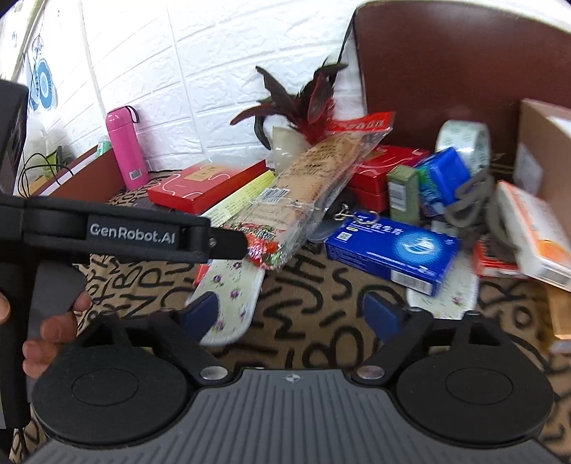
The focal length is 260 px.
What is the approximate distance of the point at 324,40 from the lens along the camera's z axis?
30.1 centimetres

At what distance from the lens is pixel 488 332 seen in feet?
0.223

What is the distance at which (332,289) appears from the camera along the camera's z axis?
0.216 m

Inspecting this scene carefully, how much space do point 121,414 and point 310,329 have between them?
0.545 ft

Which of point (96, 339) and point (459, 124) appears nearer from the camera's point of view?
point (96, 339)

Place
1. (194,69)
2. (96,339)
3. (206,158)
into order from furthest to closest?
1. (206,158)
2. (194,69)
3. (96,339)

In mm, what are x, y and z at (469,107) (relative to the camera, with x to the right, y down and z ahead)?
(230, -162, 263)

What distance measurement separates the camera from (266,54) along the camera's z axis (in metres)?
0.342

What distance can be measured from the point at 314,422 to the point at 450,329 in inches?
2.31

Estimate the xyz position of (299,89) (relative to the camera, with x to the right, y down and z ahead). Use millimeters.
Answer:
(10, -214, 362)

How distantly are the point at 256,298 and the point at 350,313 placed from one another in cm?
7.2

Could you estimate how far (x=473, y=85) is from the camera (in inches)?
9.61

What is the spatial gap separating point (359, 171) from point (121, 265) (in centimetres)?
31.7

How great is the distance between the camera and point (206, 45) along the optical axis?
35.8cm

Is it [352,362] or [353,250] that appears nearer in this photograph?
[352,362]

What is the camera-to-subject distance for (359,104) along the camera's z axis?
33.9 cm

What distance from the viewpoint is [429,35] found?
23.2 cm

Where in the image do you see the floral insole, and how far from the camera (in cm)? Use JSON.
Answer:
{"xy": [232, 296], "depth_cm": 19.8}
